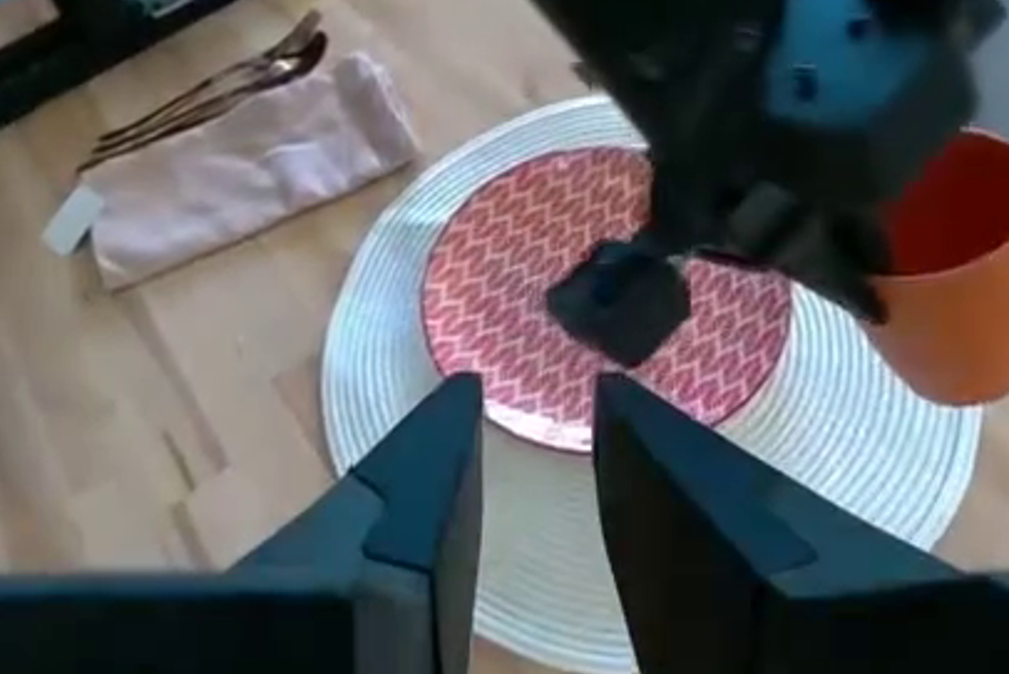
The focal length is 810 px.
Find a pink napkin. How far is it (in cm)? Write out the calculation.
Location: (244, 165)
Endpoints: (93, 242), (398, 96)
Apparent span = √((398 - 93)² + (242 - 96)²) = 338 px
True span ≈ 24.1 cm
Distance from the camera = focal length × true span / apparent span = 810 × 24.1 / 338 = 57.8 cm
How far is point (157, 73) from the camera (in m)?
0.670
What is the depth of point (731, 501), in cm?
7.0
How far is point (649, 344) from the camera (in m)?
0.255
